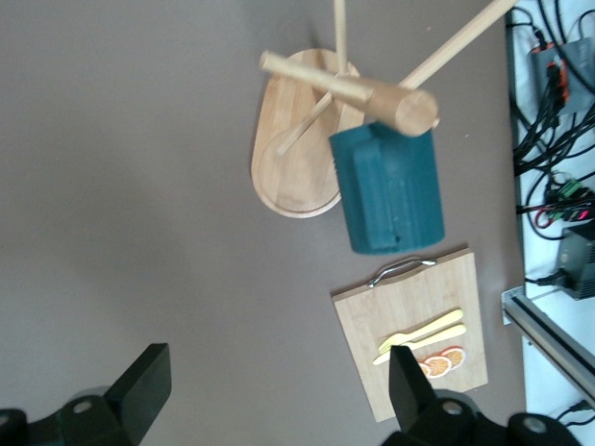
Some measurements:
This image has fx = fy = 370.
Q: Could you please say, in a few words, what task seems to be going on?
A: Hanging or removing a mug on a wooden rack
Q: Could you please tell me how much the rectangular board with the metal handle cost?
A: I'm sorry, but I can't tell its price from the photo.
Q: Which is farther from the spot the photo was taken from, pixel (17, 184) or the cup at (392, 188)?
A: Pixel (17, 184)
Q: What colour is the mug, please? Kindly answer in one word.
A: Teal
